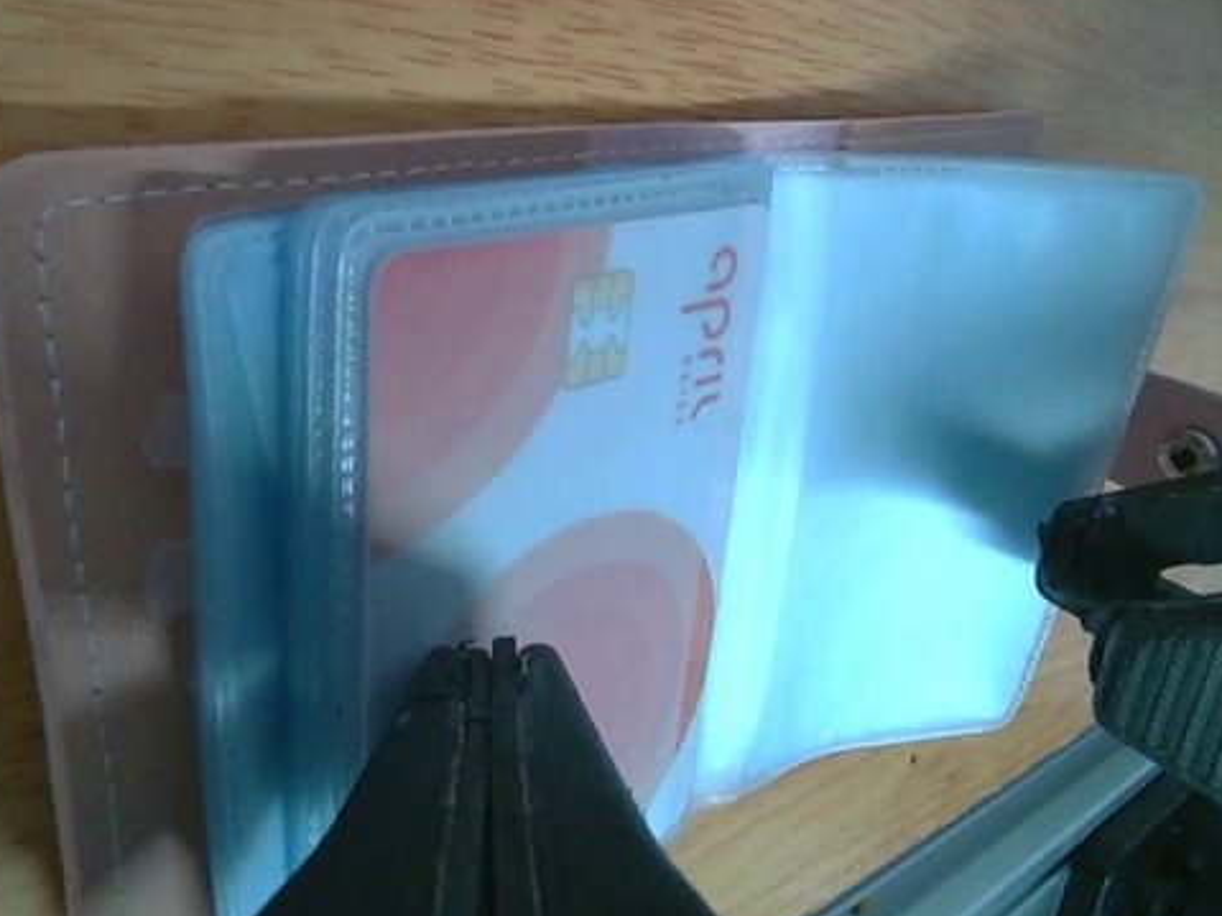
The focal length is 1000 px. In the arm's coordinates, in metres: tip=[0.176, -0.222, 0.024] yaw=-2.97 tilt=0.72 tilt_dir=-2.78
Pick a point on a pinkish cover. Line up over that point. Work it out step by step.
Pinkish cover: pixel (59, 509)
Where the gripper would land: (389, 621)
Error right in the picture ≈ -0.033 m
Error up in the picture ≈ 0.026 m
Picture right, in the arm's axes = (cos(yaw), sin(yaw)) = (cos(-2.97), sin(-2.97)) = (-0.985, -0.171)
Picture up, in the arm's axes = (-sin(yaw), cos(yaw)) = (0.171, -0.985)
Move = error right × picture right + error up × picture up = -0.033 × (-0.985, -0.171) + 0.026 × (0.171, -0.985) = (0.037, -0.020) m
Target = tip + move = (0.176, -0.222) + (0.037, -0.020) = (0.213, -0.242) m
Length of the move = √(0.037² + (-0.020)²) = 0.042 m
Lined up before moving (within 0.02 m)? 0.042 ≥ 0.02, so no
